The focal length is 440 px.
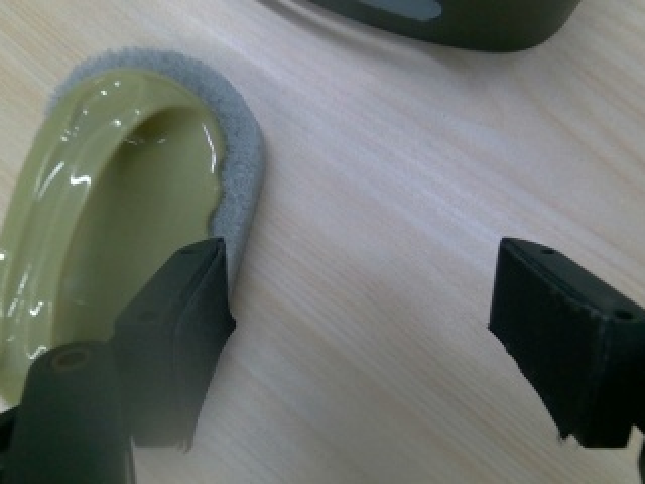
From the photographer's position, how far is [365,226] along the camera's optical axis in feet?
0.539

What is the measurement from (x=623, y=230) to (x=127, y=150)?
17.1 centimetres

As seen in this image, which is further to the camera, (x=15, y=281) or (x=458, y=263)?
(x=458, y=263)

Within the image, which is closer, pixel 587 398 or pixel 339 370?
pixel 587 398

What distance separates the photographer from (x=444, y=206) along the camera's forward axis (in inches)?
6.39

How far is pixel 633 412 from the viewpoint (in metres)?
0.070

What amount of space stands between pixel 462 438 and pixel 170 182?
5.33 inches

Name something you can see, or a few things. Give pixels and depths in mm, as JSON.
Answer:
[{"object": "scrubber", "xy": [111, 243], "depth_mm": 130}]

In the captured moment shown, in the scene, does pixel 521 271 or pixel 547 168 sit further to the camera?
pixel 547 168

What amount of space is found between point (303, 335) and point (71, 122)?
10.2 centimetres

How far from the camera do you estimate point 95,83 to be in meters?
0.122

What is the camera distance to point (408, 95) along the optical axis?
0.165m

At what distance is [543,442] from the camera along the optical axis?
156 mm

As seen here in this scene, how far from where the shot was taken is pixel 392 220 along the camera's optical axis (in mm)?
164

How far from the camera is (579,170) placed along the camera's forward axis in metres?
0.159

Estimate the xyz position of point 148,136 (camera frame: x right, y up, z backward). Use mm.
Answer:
(-53, 32, -133)

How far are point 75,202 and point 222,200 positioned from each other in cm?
4.6

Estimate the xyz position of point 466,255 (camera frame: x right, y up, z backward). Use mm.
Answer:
(53, -5, -161)
